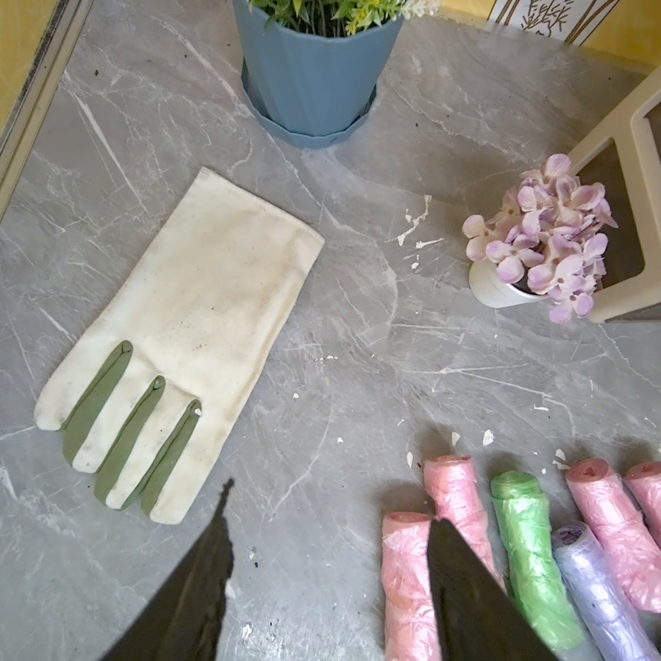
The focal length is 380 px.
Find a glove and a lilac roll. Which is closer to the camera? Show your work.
Glove: pixel (188, 326), depth ≈ 30.7 cm
Lilac roll: pixel (608, 614), depth ≈ 27.4 cm
Comparison: 27.4 < 30.7
Closer to the camera: lilac roll
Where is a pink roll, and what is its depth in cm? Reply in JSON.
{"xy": [653, 480], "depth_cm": 29.8}
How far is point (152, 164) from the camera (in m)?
0.348
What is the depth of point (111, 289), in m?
0.319
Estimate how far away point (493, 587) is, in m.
0.071
